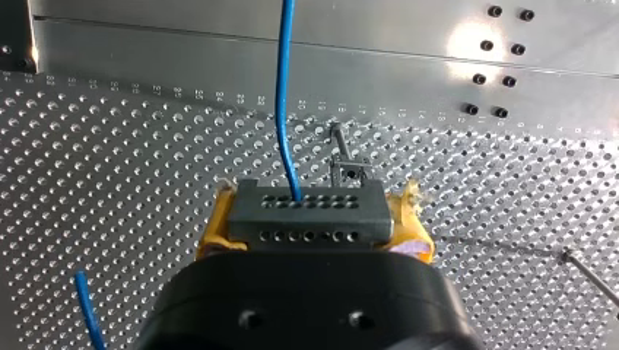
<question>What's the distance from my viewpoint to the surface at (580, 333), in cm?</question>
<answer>The camera is 54 centimeters from the surface at (580, 333).</answer>
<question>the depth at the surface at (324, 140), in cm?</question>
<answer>Roughly 44 centimeters from the viewpoint.</answer>
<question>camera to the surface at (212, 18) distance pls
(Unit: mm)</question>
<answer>Roughly 402 millimeters.</answer>
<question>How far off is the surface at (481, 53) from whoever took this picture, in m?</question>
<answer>Approximately 0.42 meters.</answer>
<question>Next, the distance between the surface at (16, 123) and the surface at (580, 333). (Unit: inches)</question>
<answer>My estimate is 27 inches.</answer>
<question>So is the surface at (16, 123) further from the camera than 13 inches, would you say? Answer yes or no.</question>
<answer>yes</answer>
